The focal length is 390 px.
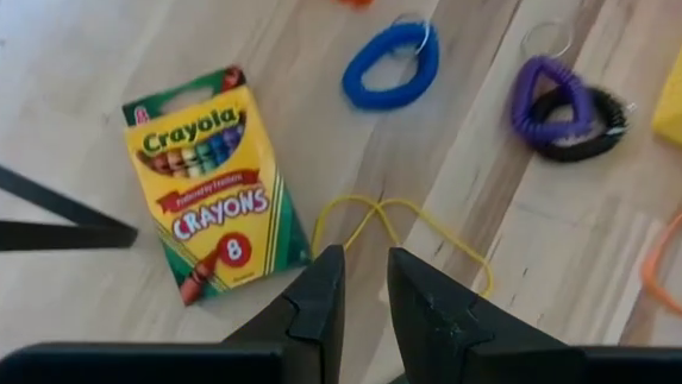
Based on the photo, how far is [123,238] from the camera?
202 millimetres

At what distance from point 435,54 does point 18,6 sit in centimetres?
23.5

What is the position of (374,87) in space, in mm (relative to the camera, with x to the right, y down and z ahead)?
(19, -59, 220)

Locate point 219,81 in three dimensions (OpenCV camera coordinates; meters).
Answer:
(-0.067, -0.061, 0.212)

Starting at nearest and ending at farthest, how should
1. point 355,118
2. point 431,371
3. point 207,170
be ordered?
point 431,371 → point 207,170 → point 355,118

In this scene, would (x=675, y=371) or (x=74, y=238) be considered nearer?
(x=675, y=371)

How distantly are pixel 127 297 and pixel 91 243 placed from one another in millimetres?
36

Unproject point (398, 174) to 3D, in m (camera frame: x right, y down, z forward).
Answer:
(0.032, -0.010, 0.217)

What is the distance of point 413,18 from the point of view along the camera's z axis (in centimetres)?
22.6

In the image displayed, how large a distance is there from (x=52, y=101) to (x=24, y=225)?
69mm

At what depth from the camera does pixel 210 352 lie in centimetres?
3.4

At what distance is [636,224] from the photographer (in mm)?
222

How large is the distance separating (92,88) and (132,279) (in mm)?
109

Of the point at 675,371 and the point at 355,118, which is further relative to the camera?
the point at 355,118

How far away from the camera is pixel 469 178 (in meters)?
0.219

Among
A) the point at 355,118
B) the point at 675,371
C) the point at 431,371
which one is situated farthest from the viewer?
the point at 355,118

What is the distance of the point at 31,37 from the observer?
0.211 m

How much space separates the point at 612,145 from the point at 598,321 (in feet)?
0.325

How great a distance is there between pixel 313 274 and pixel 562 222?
188 millimetres

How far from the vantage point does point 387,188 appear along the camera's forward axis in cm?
21.5

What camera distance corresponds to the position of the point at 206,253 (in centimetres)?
19.4

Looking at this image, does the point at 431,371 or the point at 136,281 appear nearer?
the point at 431,371

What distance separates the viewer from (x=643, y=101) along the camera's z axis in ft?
0.755
